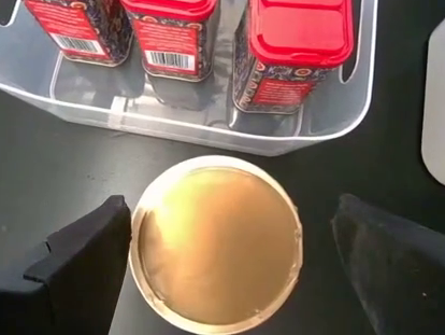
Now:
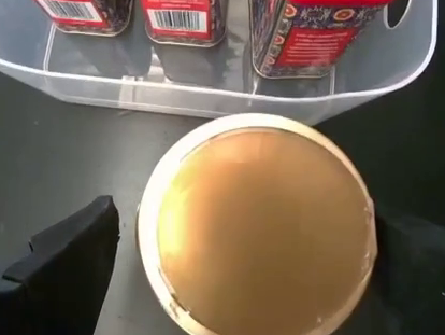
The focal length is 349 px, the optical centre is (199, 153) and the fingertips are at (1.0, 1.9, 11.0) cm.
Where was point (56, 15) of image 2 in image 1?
[65, 47]
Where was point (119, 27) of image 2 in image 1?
[119, 59]
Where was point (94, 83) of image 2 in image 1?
[95, 112]
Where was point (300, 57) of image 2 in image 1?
[270, 98]
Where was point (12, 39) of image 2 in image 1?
[25, 68]
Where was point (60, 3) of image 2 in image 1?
[70, 39]
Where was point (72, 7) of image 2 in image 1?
[80, 42]
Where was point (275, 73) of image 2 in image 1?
[251, 108]
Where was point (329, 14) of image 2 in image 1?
[291, 71]
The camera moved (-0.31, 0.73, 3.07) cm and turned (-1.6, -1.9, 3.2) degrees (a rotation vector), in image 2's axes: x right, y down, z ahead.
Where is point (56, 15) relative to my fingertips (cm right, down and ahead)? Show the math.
In image 1: (65, 47)
Lens distortion: small
With the camera's turn undone = (65, 47) rotated by (1.6, 1.9, -3.2) degrees = (71, 45)
Shift in y = 45 - 15 = 30 px
Pixels from centre = 45 - 153 = -108 px
Depth = (focal length * move down - pixels from centre * move ahead) / shift = (349 * 0.73 - (-108) * 3.07) / 30 = (254.77 - (-331.56)) / 30 = 586.33 / 30 = 19.5 cm
Right of the camera = (x - centre x) * depth / focal length = (56 - 199) * 19.5 / 349 = -8.0 cm
Down from the camera = (y - centre y) * depth / focal length = (15 - 153) * 19.5 / 349 = -7.7 cm
From the fingertips = (right, down, depth) - fingertips = (-8.0, -7.7, 19.5) - (1.0, 1.9, 11.0) = (-9.0, -9.6, 8.5) cm
Between the fingers? no
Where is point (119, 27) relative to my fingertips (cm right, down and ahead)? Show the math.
In image 1: (119, 59)
Lens distortion: small
With the camera's turn undone = (119, 59) rotated by (1.6, 1.9, -3.2) degrees = (125, 54)
Shift in y = 54 - 27 = 27 px
Pixels from centre = 54 - 153 = -99 px
Depth = (focal length * move down - pixels from centre * move ahead) / shift = (349 * 0.73 - (-99) * 3.07) / 27 = (254.77 - (-303.93)) / 27 = 558.7 / 27 = 20.7 cm
Right of the camera = (x - centre x) * depth / focal length = (119 - 199) * 20.7 / 349 = -4.7 cm
Down from the camera = (y - centre y) * depth / focal length = (27 - 153) * 20.7 / 349 = -7.5 cm
From the fingertips = (right, down, depth) - fingertips = (-4.7, -7.5, 20.7) - (1.0, 1.9, 11.0) = (-5.7, -9.4, 9.7) cm
Between the fingers? no
